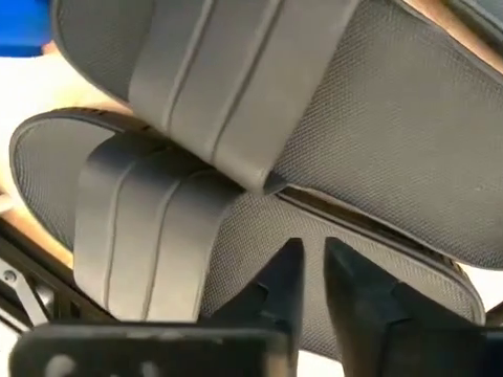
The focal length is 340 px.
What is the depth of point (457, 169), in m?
0.17
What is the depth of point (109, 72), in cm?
17.7
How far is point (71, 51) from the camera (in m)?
0.18
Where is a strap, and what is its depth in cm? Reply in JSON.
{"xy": [235, 56], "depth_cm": 13.5}
